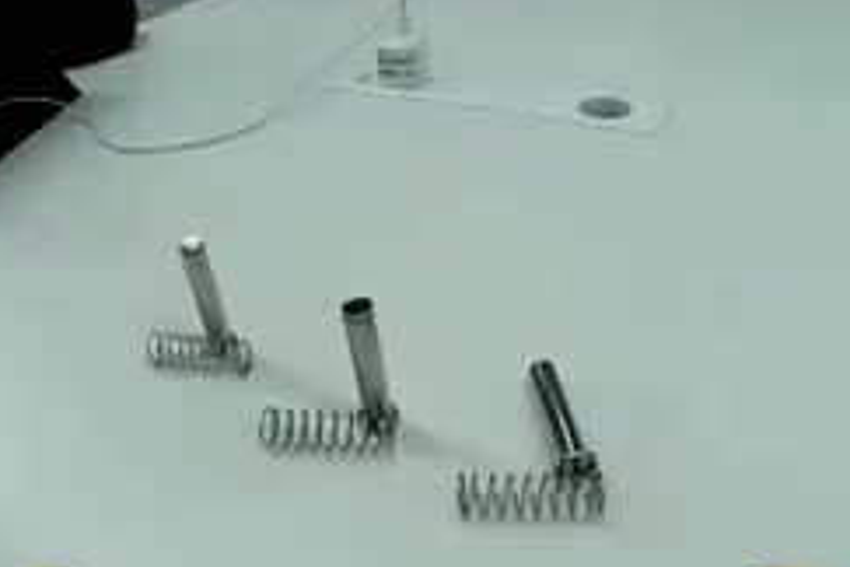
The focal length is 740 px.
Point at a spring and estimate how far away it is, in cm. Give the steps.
Pixel: (533, 495)
Opposite edges: (459, 497), (603, 497)
Span in pixels = 603 − 459 = 144 px
Actual span ≈ 5.0 cm
Depth = focal length × actual span / span in pixels = 740 × 5.0 / 144 = 25.7 cm
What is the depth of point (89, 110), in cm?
66.4
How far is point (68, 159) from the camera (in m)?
0.564
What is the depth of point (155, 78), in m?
0.718
